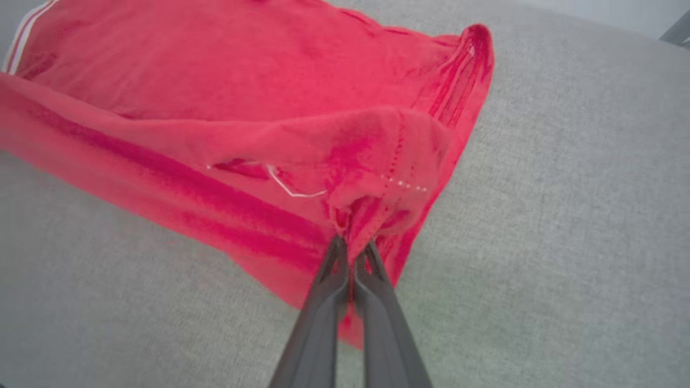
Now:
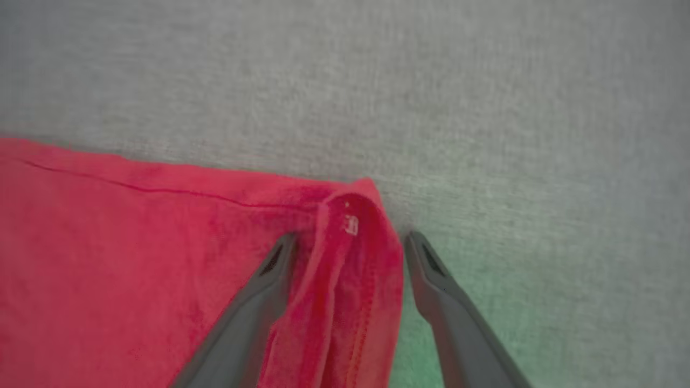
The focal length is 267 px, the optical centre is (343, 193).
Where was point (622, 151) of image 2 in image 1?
[623, 140]
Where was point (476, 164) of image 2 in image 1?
[536, 130]
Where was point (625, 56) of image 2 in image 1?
[627, 94]
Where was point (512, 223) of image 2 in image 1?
[555, 162]
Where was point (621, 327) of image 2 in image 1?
[623, 231]
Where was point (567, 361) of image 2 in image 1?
[588, 242]
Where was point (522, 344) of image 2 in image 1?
[560, 226]
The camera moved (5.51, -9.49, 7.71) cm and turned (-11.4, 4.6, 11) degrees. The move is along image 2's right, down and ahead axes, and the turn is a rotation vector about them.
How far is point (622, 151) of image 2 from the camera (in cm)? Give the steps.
Match in image 1: (623, 140)
Lens distortion: too large to triangulate
Depth: about 10.9 cm
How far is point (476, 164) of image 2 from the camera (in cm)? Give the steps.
Match in image 1: (536, 130)
Lens distortion: small
With the camera's turn undone = (536, 130) rotated by (11.4, -4.6, -11) degrees = (498, 40)
Parallax in y = 40 - 164 = -124 px
Pixels from centre = 40 - 193 = -153 px
Depth = (focal length * move down - pixels from centre * move ahead) / parallax = (267 * (-9.49) - (-153) * 7.71) / (-124) = (-2533.83 - (-1179.63)) / (-124) = -1354.2 / (-124) = 10.9 cm
